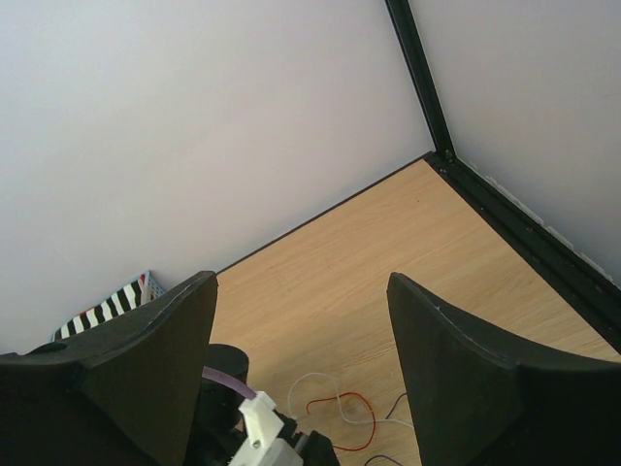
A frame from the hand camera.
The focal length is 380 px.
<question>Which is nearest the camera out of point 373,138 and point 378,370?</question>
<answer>Point 378,370.</answer>
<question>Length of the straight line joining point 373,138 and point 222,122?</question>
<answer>30.5 centimeters.</answer>
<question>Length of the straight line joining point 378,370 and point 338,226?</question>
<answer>32.9 centimeters.</answer>
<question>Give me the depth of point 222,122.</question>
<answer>72.1 centimeters.</answer>
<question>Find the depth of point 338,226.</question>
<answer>77.8 centimeters.</answer>
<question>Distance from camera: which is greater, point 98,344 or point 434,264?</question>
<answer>Point 434,264.</answer>
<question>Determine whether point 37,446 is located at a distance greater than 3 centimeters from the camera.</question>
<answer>Yes.</answer>
